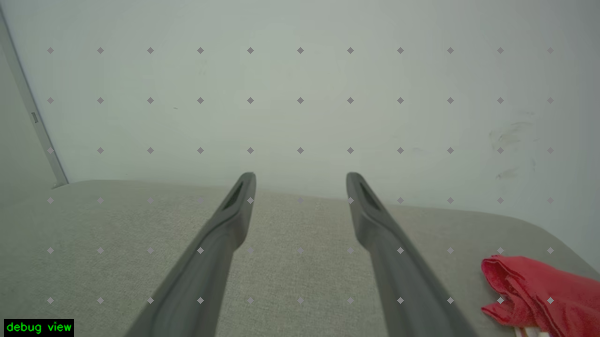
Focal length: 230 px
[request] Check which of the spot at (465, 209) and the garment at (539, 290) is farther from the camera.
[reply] the spot at (465, 209)
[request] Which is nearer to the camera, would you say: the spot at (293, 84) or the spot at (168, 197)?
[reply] the spot at (168, 197)
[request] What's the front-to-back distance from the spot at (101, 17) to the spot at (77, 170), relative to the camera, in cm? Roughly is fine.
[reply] 26 cm
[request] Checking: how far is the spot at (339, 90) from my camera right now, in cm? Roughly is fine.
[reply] 55 cm
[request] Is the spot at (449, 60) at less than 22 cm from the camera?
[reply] nope
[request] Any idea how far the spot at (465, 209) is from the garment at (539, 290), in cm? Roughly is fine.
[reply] 41 cm
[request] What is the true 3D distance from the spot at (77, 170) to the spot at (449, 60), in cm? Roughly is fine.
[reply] 129 cm
